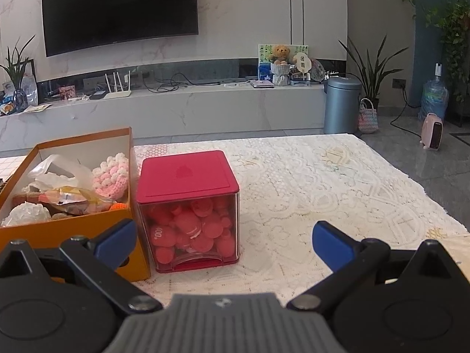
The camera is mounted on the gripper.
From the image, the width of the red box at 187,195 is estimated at 0.112 m.
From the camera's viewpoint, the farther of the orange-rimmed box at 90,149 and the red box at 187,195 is the orange-rimmed box.
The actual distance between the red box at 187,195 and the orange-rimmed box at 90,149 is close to 0.314 m.
